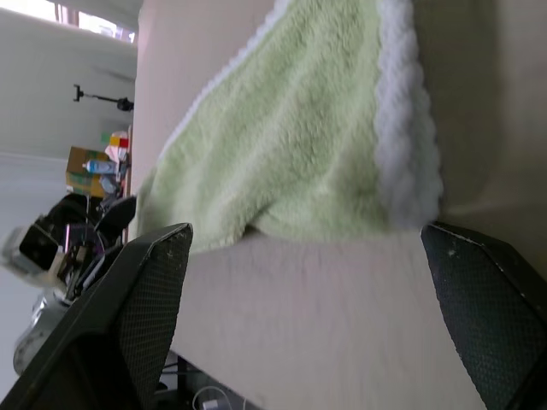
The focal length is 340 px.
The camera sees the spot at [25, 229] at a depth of 0.341 metres.
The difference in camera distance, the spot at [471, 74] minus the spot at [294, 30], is -0.048 metres.
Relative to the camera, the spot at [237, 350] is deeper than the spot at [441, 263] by 0.124 metres.
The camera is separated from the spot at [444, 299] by 0.083 metres.
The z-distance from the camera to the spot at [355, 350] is 0.120 metres.
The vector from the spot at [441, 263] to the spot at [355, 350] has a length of 0.054 metres.
